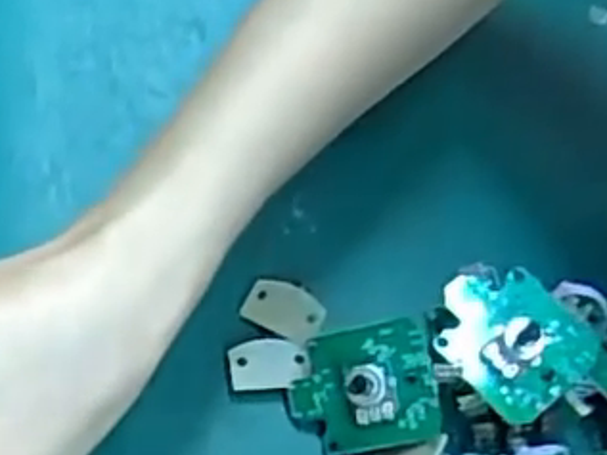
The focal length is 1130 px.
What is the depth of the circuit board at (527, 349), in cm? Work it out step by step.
Endpoints: (455, 275), (570, 396)
Physical span ~ 4.8 cm
Span in the image = sqrt((570 - 455)**2 + (396 - 275)**2) = 167 px
Distance = focal length * physical span / span in the image = 1130 * 4.8 / 167 = 32.5 cm
